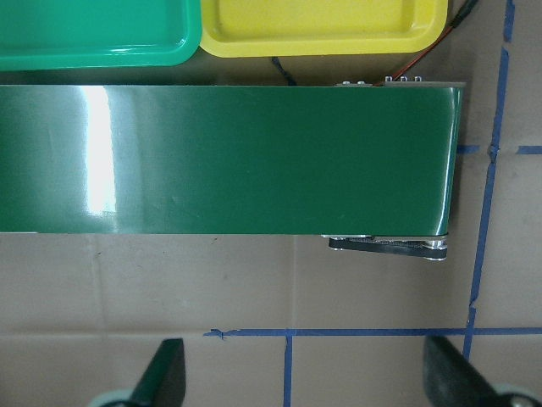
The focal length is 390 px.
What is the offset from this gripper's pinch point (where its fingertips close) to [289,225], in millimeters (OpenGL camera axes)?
(3, 34, -246)

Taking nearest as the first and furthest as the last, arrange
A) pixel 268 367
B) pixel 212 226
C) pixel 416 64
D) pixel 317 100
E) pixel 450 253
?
pixel 317 100 < pixel 212 226 < pixel 416 64 < pixel 450 253 < pixel 268 367

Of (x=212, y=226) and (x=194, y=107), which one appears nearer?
(x=194, y=107)

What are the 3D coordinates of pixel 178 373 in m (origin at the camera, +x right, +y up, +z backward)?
(-0.034, -0.060, -0.136)

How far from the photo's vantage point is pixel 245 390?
53.8cm

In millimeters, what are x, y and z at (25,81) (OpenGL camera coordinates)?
(-281, 133, -436)

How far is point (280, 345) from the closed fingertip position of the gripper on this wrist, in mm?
385

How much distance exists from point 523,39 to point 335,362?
0.453m

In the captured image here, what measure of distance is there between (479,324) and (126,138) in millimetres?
491

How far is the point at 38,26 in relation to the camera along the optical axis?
420 millimetres

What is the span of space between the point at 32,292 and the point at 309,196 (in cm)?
38.0

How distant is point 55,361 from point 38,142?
315mm

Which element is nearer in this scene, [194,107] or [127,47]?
[194,107]

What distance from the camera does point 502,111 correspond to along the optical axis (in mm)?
451

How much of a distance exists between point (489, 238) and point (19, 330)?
618mm

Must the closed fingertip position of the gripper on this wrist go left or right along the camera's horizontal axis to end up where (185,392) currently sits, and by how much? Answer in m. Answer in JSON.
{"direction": "left", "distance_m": 0.045}

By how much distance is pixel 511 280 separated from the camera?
50.2cm

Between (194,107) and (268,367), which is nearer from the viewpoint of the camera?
(194,107)

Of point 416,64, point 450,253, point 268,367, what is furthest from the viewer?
point 268,367

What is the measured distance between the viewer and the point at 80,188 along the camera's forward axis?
0.394 metres

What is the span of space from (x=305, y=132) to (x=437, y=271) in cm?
26.2

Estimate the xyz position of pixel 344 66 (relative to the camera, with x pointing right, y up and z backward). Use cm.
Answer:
(7.6, 15.0, -43.6)

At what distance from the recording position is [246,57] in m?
0.433

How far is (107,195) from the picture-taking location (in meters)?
0.396

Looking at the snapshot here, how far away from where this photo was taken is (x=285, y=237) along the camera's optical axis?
486 mm

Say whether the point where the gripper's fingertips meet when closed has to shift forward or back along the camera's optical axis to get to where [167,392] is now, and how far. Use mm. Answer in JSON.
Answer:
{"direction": "back", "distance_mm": 38}

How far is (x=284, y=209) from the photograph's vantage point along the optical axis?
1.317 ft
